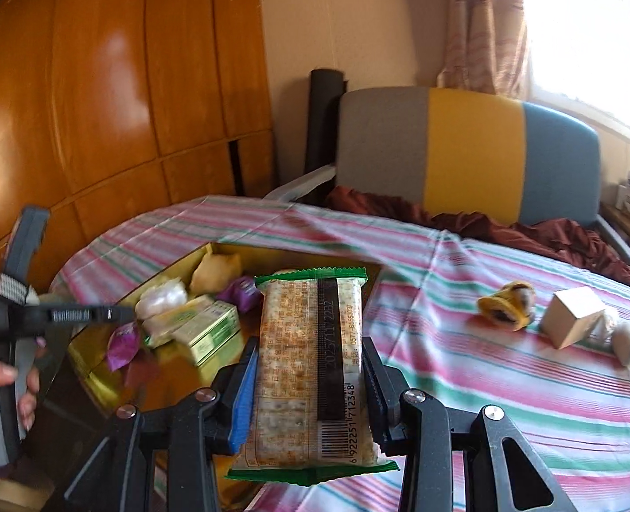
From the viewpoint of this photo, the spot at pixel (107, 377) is 22.4 centimetres away.
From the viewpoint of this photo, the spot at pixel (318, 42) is 108.5 centimetres away.
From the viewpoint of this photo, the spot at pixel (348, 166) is 106.8 centimetres away.
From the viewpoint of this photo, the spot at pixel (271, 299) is 12.6 centimetres away.
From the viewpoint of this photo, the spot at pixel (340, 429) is 7.9 centimetres away.
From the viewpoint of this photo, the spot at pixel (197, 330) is 24.6 centimetres away.
